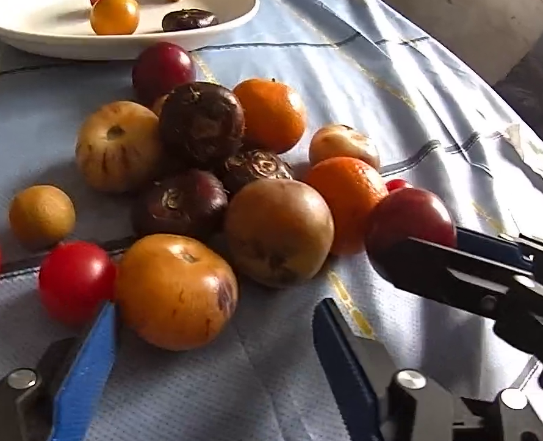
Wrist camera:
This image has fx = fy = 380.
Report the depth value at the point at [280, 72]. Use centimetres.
Roughly 28.9 centimetres

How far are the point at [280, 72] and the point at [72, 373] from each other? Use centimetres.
Roughly 27.3 centimetres

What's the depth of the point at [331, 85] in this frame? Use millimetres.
Roughly 300 millimetres

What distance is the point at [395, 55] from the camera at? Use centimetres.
Roughly 37.9 centimetres

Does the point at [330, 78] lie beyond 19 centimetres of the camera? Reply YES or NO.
YES

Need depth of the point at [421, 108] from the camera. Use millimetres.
Roughly 296 millimetres

